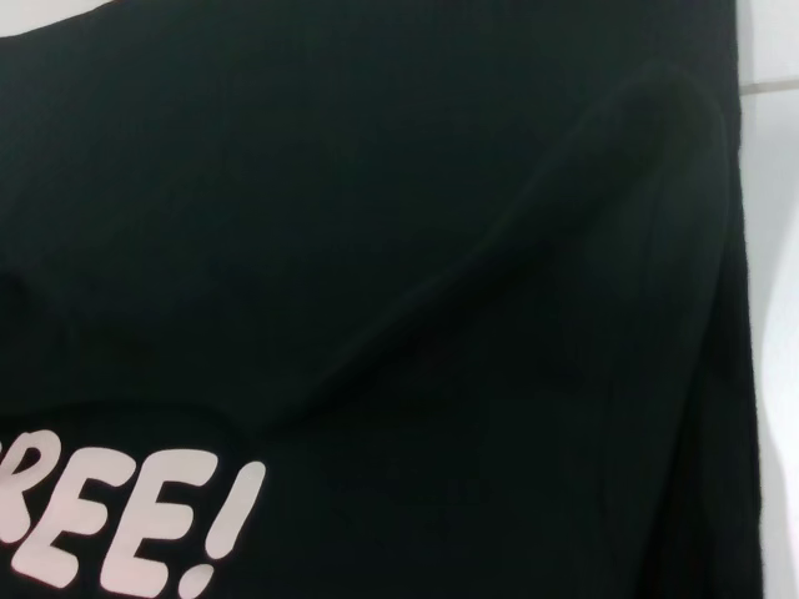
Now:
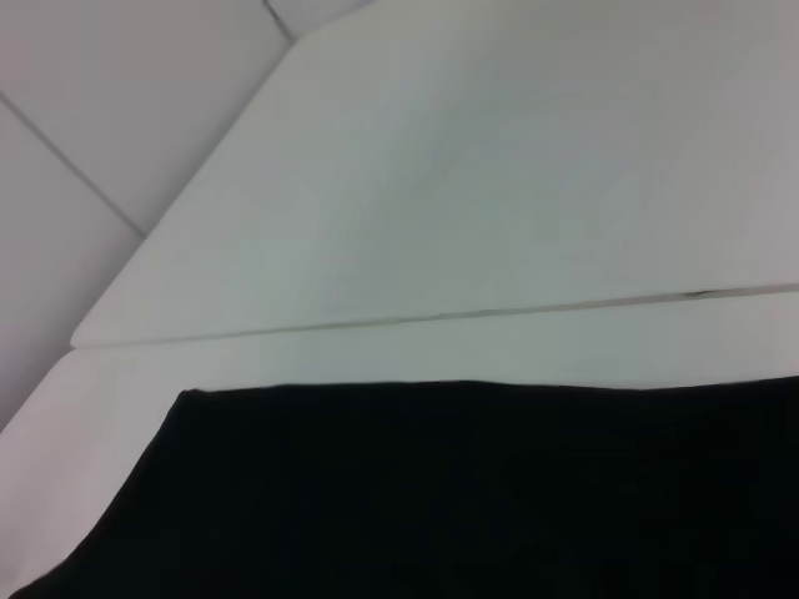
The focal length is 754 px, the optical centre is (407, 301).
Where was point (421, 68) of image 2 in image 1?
out of view
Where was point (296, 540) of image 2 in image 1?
out of view
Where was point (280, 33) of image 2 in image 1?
out of view
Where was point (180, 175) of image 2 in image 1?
out of view
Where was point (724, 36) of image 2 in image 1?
out of view
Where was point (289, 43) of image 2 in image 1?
out of view
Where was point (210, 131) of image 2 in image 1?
out of view
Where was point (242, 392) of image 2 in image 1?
out of view
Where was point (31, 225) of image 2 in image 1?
out of view
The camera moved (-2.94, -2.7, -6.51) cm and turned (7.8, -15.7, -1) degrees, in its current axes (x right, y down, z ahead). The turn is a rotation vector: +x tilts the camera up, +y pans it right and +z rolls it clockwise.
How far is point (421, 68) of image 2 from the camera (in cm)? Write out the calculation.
Match in image 1: out of view, so can't triangulate
Depth ≈ 82.4 cm
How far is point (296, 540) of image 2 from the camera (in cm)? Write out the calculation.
Match in image 1: out of view, so can't triangulate
Depth ≈ 42.9 cm
